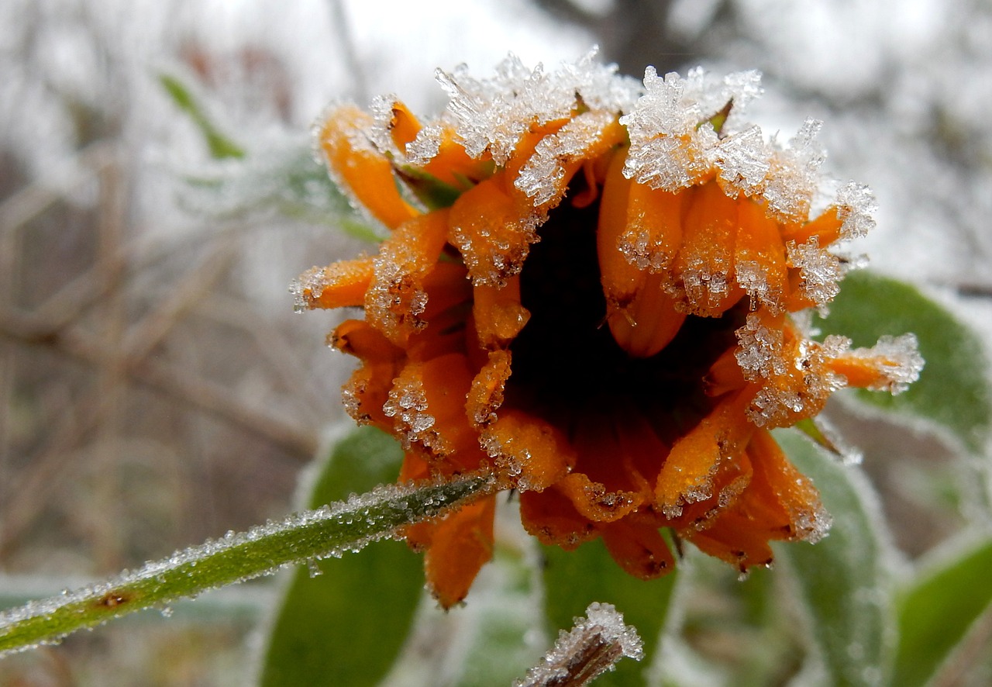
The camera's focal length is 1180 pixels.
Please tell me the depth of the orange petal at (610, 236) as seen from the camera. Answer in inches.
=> 2.8 in
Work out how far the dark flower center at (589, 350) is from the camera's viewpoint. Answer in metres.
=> 0.082 m
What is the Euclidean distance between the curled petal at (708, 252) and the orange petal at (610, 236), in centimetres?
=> 0.6 cm
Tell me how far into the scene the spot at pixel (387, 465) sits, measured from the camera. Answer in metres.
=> 0.107 m
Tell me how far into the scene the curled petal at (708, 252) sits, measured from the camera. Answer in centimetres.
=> 6.9 cm
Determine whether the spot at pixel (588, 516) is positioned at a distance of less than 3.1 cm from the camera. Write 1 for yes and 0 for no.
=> 0
